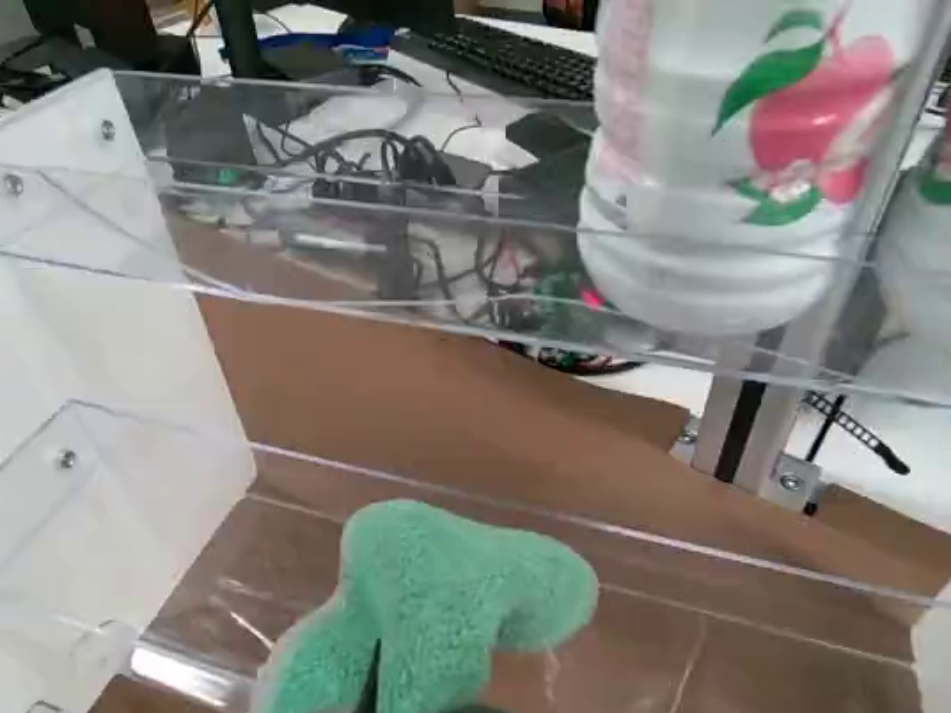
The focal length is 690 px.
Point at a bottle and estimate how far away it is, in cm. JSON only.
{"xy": [746, 110], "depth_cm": 12.7}
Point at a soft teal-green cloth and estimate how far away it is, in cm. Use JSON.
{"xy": [446, 586], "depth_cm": 13.7}
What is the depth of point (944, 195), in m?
0.141
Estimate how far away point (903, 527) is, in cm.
34.8
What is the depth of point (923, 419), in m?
0.408
